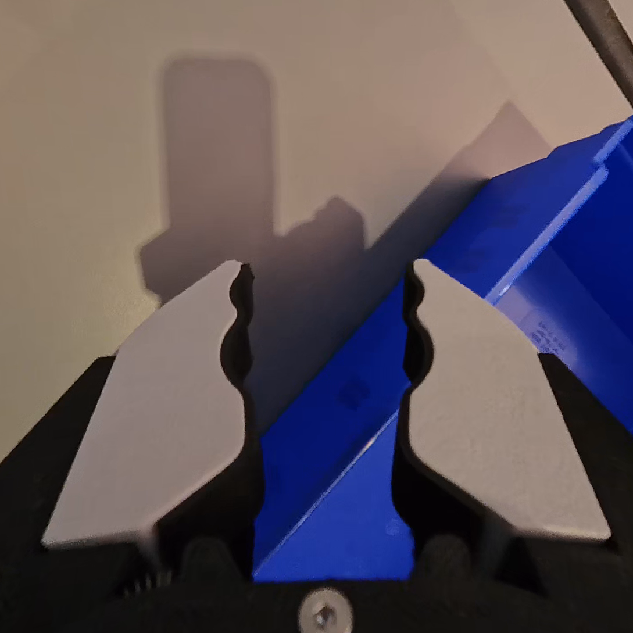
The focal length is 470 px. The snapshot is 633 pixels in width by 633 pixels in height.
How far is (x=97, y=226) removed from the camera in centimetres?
20.9

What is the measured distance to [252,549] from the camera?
16.4 cm

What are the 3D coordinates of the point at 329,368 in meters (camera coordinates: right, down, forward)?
(0.007, 0.024, 0.227)

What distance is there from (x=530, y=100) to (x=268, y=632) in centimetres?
27.3

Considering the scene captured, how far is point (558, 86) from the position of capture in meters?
0.246

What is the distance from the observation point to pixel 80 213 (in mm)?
207

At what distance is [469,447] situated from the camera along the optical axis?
75 mm

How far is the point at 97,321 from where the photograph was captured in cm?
21.6

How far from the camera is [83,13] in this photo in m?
0.193

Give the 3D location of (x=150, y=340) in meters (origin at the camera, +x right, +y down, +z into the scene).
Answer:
(-0.035, 0.005, 0.099)

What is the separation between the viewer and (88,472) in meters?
0.073

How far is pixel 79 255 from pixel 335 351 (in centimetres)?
12.7

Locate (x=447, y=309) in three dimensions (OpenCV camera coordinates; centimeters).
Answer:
(3.0, -0.2, 10.7)

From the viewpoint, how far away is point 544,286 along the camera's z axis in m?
0.263
